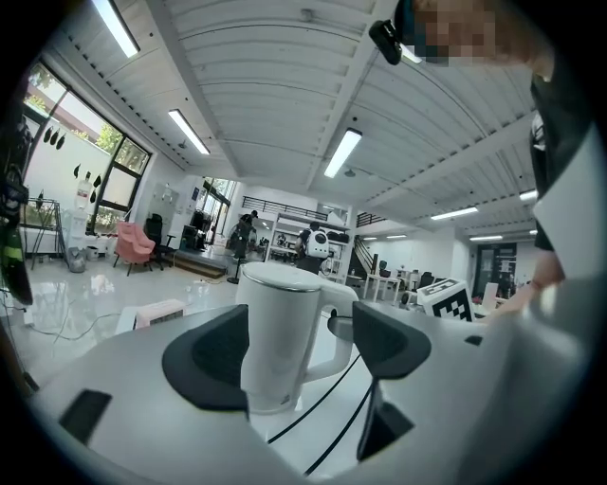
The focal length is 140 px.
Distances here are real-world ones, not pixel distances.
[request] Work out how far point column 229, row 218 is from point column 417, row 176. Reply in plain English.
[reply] Going straight from point column 229, row 218 to point column 417, row 176 covers 17.6 feet.
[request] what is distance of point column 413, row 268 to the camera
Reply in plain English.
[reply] The picture puts point column 413, row 268 at a depth of 14.1 feet.
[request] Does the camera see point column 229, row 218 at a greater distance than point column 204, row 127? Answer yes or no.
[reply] yes
